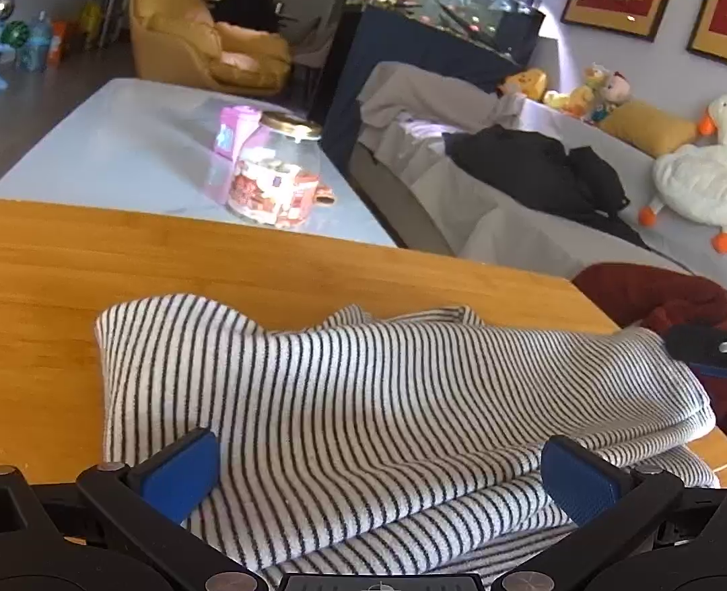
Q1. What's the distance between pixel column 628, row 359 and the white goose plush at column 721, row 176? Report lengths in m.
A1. 1.405 m

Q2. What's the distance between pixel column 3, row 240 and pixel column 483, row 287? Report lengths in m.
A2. 0.346 m

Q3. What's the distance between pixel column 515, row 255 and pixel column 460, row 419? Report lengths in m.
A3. 1.053 m

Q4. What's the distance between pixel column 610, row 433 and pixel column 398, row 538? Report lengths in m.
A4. 0.111 m

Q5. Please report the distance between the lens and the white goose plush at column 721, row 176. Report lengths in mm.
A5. 1210 mm

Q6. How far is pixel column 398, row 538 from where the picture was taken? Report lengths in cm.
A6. 13.6 cm

